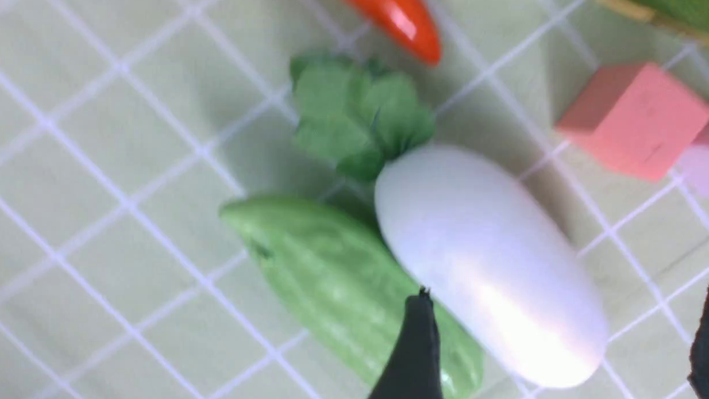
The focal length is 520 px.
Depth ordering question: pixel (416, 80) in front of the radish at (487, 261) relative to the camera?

nope

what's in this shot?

A white radish-like toy vegetable with green leaves lies next to a long green toy vegetable on a pale cloth-like surface with a white grid, with a reddish block and part of an orange-red item near the edges.

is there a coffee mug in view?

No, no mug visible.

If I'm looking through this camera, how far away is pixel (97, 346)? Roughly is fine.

roughly 24 centimeters

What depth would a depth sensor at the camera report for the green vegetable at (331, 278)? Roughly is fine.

roughly 20 centimeters

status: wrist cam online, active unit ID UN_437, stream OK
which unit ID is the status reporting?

UN_437

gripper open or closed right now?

It looks open, with dark fingertips set apart at the bottom and right edge.

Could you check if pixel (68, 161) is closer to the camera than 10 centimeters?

nope

